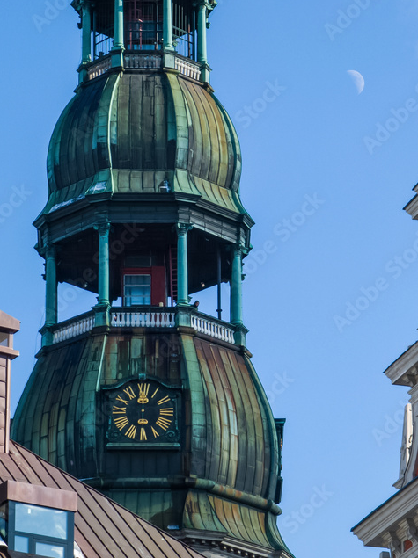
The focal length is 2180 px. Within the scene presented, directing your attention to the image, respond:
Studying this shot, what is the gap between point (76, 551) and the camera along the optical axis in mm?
46193

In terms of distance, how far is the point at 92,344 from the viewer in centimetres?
7825

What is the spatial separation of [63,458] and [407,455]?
1557 inches

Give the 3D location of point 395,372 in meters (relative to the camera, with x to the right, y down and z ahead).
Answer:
(3.31, 1.66, 38.67)

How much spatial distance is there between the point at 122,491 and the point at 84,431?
272cm

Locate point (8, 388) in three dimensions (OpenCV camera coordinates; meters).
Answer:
(-4.65, 2.55, 50.46)

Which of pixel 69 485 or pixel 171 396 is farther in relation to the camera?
pixel 171 396

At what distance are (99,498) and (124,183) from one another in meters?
30.5

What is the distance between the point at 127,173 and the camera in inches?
3134

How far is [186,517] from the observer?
74.6 metres

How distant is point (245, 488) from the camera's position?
77.5 m

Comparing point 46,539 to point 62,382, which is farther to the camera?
point 62,382

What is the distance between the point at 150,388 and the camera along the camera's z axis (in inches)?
3022

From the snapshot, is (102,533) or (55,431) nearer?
(102,533)

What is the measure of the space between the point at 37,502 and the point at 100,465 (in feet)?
98.4

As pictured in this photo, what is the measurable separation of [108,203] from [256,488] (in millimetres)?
11503

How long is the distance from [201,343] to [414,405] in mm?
40893

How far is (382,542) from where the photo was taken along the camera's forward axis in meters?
37.8

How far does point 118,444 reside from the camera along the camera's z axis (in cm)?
7594

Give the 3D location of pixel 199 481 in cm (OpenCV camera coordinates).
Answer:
(-34, 704, 7539)

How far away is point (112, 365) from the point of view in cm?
7756
